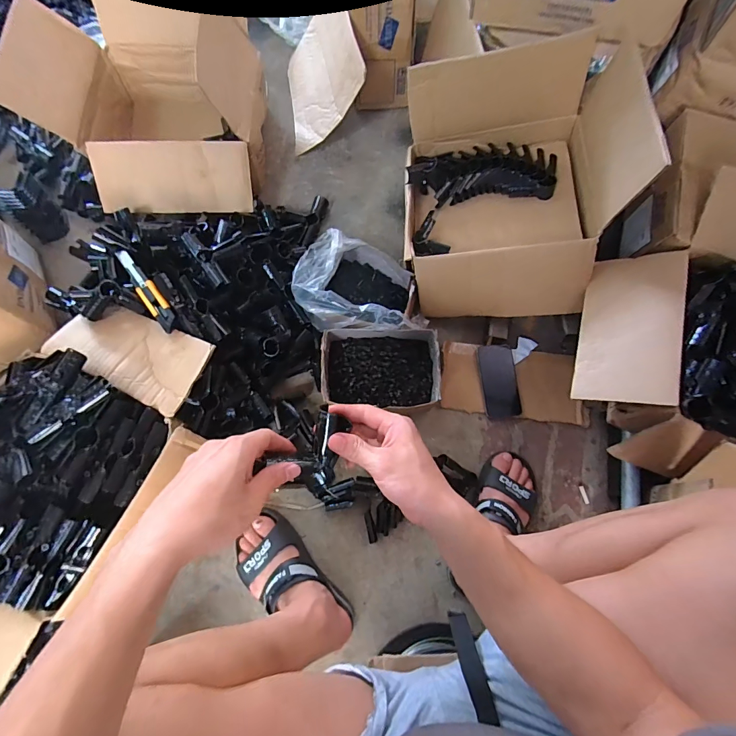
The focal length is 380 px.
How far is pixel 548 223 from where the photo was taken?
0.719 meters

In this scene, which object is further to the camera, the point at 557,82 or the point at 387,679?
the point at 557,82

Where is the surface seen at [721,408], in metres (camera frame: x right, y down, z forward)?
(0.471, 0.054, 0.506)

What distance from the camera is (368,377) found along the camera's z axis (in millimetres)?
706

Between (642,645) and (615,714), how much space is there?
8.3 centimetres

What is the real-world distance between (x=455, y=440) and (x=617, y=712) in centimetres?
46.0

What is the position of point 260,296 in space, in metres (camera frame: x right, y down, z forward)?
(-0.204, -0.135, 0.716)

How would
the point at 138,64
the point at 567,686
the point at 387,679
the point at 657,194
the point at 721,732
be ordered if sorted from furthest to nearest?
1. the point at 138,64
2. the point at 657,194
3. the point at 387,679
4. the point at 567,686
5. the point at 721,732

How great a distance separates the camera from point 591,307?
25.62 inches

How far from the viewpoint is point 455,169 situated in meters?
0.764

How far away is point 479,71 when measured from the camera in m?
0.673

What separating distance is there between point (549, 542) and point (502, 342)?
401mm

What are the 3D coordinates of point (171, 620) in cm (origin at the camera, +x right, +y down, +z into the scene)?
(-33.6, 43.1, 64.8)

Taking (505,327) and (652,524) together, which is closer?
(652,524)

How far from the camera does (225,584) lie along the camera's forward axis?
2.188ft

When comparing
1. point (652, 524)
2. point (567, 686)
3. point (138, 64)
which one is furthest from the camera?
point (138, 64)

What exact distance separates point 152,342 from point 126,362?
52mm

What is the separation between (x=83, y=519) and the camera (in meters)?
0.558

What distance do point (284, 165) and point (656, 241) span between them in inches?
31.36

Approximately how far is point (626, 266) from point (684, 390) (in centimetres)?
23.9

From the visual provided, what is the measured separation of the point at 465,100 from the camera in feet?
2.359

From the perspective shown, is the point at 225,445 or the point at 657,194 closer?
the point at 225,445

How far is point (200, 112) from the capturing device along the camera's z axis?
1.010 m
